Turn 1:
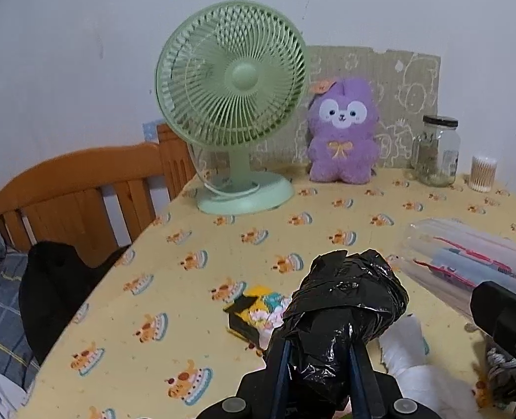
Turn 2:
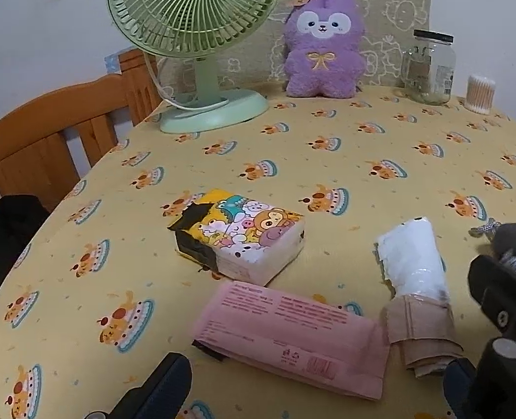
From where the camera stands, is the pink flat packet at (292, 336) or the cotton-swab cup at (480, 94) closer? pink flat packet
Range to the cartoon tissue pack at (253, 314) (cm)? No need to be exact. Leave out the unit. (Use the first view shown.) 24
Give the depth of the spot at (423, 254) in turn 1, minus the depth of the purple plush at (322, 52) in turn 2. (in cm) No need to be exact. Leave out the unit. -32
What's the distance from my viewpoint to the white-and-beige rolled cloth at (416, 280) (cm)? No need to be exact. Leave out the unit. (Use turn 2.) 14
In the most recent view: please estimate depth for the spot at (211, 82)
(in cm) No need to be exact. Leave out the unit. 45
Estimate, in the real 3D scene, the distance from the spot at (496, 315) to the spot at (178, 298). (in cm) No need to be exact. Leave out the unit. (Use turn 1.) 29
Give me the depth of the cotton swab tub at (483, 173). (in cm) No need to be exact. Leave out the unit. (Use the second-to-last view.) 50
